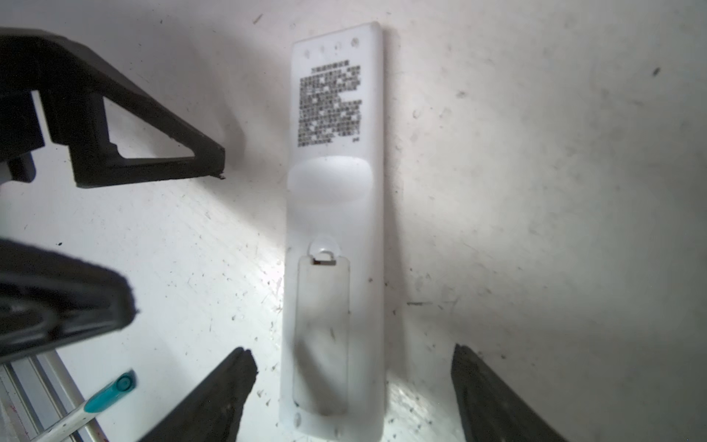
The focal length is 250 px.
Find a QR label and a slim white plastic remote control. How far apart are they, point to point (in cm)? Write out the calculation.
QR label: at (330, 117), depth ≈ 12.2 cm
Slim white plastic remote control: at (332, 393), depth ≈ 10.9 cm
Difference across the image ≈ 11.8 cm
Depth difference = 12.2 - 10.9 = 1.3 cm
Total distance = sqrt(difference across the image^2 + depth difference^2) = sqrt(11.8^2 + 1.3^2) = 11.9 cm
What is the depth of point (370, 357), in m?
0.11
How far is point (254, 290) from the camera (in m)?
0.14
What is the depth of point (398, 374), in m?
0.12
